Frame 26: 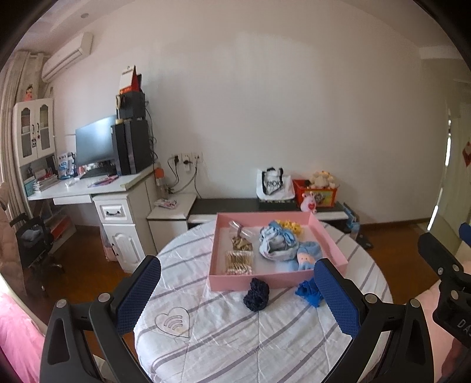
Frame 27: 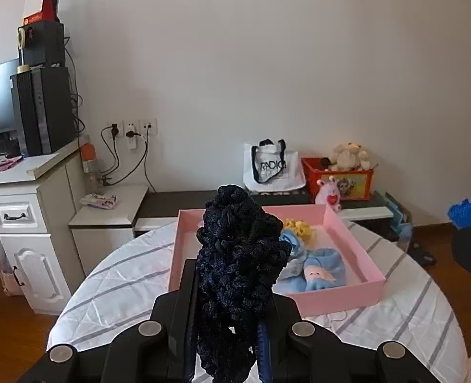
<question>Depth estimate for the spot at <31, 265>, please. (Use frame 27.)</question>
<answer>4.9ft</answer>
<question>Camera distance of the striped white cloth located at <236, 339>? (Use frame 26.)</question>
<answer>1.1ft</answer>
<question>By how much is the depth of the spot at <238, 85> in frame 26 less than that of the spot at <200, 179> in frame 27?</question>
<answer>1.7ft</answer>
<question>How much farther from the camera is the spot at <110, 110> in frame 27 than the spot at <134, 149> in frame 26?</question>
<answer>1.2ft</answer>
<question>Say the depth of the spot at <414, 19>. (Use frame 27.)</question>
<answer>5.1ft</answer>
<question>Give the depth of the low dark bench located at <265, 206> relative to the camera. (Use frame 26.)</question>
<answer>5.3ft</answer>
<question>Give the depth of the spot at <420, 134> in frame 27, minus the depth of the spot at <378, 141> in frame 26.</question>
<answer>1.3ft</answer>
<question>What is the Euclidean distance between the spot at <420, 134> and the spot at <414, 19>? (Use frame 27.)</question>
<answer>2.7ft</answer>
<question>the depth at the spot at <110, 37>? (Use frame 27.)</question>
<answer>5.1ft</answer>
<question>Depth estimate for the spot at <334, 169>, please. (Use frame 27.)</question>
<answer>6.0ft</answer>
